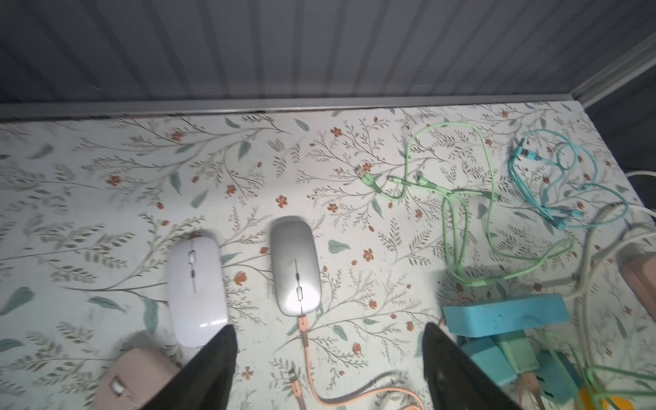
> In the approach direction, what's the distance between the fingertips and the mouse at x=295, y=261? Tell me briefly.
0.159 metres forward.
> Is the mouse at x=295, y=261 right of the gripper or left of it? Tell me briefly.
Left, as far as I can tell.
